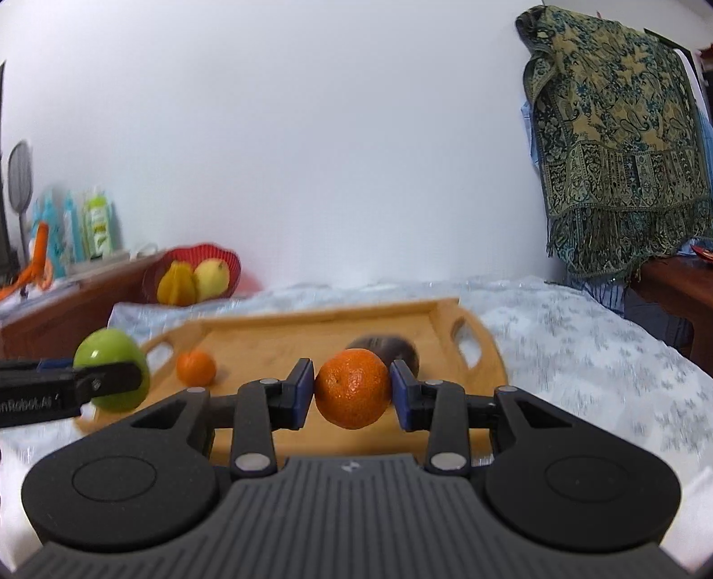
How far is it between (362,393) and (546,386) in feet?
0.694

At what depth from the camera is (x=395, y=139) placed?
0.671 meters

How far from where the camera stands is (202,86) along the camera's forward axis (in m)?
0.658

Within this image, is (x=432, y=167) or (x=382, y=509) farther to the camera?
(x=432, y=167)

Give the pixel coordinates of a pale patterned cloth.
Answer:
(559,340)

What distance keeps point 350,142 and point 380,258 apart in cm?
26.6

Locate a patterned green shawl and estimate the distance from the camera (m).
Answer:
(617, 147), 0.520 m

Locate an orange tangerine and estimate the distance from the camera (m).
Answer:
(354, 388), 0.120 m

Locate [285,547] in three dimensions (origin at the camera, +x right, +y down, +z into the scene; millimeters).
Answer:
(-10, 37, 36)

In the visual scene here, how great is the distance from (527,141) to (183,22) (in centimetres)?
94.7

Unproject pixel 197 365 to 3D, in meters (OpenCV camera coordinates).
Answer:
(-0.149, 0.072, 0.285)

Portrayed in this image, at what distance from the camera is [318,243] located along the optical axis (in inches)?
29.40

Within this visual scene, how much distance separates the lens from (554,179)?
61.3cm

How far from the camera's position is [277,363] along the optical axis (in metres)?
0.335

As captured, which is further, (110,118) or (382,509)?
(110,118)

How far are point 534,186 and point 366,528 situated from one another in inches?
31.23

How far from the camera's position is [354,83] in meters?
0.641

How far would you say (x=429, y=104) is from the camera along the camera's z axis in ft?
2.104

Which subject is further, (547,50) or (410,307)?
(547,50)

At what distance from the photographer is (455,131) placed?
0.653 metres
